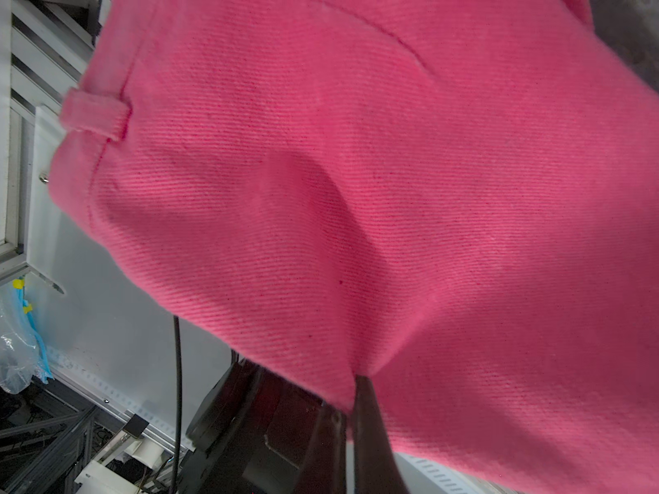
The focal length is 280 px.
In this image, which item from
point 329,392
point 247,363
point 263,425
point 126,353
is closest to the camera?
point 329,392

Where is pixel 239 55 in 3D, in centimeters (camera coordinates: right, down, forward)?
(-3.2, -6.4, 10.0)

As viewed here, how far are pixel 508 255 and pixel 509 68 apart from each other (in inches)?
2.38

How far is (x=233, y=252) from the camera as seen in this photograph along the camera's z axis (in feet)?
0.294

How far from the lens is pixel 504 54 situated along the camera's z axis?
0.281 ft

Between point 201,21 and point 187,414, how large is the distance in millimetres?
545

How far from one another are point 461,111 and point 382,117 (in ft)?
0.091

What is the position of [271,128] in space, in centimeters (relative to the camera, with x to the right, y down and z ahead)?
(-2.1, -4.1, 10.4)

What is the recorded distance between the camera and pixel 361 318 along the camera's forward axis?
97 millimetres

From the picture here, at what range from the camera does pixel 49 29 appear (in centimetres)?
19.5

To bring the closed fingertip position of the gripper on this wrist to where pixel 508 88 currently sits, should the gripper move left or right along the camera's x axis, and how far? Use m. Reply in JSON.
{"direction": "right", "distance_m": 0.053}

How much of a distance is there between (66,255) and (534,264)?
45.9 cm

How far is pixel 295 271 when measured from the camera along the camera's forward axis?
0.088 m

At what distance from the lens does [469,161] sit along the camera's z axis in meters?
0.093

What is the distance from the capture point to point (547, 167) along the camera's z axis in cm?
9.2

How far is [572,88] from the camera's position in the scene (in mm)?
86

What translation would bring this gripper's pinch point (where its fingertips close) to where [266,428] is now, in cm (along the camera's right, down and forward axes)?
(-4.1, 4.3, 5.8)

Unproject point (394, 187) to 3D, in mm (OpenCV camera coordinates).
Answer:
(23, -20, 96)

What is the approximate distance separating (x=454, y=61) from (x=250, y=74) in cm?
7.2

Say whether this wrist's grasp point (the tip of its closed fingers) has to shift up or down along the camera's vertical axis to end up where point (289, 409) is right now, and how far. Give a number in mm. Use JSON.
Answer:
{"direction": "down", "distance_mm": 42}

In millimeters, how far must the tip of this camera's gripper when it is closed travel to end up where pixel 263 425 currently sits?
83

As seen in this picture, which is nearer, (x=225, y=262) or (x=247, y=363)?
(x=225, y=262)

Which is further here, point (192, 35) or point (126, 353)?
point (126, 353)

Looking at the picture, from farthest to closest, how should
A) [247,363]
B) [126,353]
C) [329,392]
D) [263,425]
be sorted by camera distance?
[126,353] → [247,363] → [263,425] → [329,392]

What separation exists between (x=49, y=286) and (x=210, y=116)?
45.6 centimetres

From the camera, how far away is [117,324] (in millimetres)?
406

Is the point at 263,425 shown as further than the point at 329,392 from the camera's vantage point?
Yes
